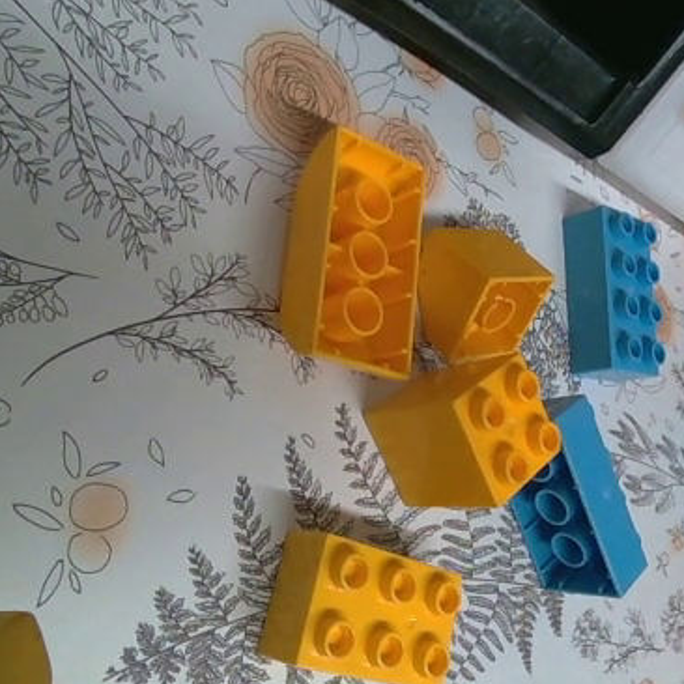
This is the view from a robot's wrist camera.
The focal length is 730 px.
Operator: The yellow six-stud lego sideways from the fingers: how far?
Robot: Left: 10 mm.
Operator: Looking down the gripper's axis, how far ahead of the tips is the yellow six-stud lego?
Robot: About 67 mm.
